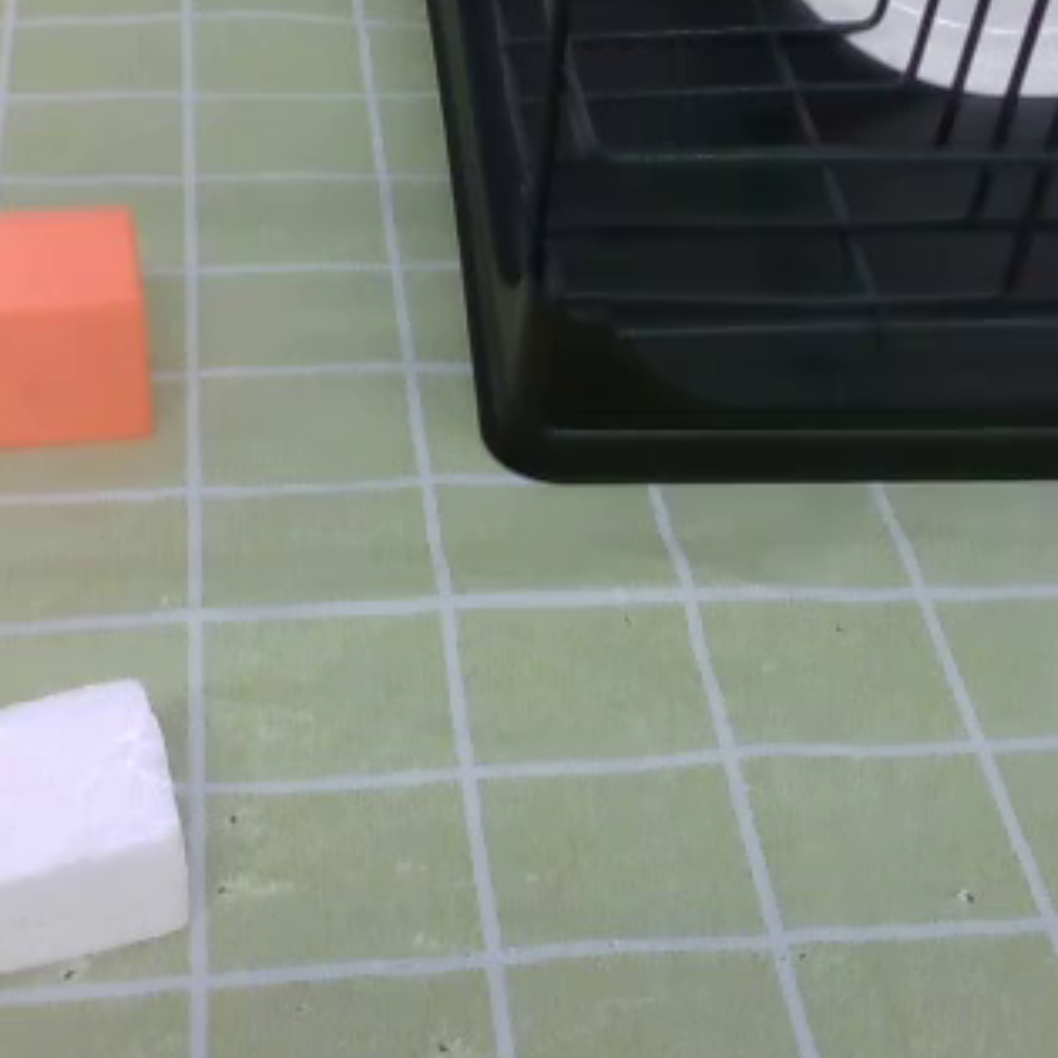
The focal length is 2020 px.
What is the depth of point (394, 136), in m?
0.543
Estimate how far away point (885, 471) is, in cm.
43.4
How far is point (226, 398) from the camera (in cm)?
45.0
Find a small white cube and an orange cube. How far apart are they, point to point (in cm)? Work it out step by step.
Small white cube: pixel (62, 777), depth ≈ 32.4 cm
Orange cube: pixel (52, 300), depth ≈ 41.5 cm
Difference across the image ≈ 8.8 cm
Depth difference = 41.5 - 32.4 = 9.1 cm
Total distance = √(difference across the image² + depth difference²) = √(8.8² + 9.1²) = 12.7 cm
